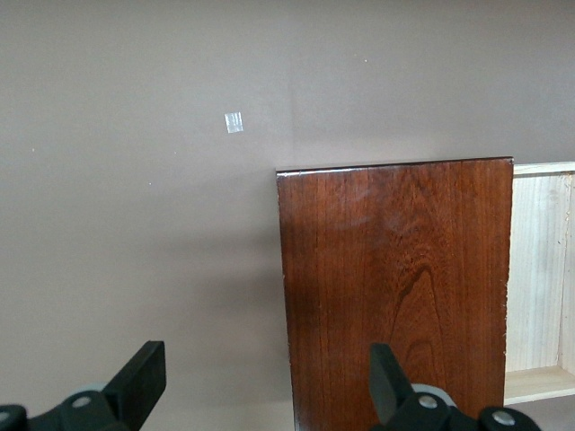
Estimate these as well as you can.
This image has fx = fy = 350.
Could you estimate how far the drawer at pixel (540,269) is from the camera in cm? 50.2 cm
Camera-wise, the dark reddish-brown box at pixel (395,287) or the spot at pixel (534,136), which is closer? the dark reddish-brown box at pixel (395,287)
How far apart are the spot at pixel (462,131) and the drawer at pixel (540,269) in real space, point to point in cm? 24.3 cm
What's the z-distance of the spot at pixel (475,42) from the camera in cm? 54.7 cm
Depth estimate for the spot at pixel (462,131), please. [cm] 57.0 cm
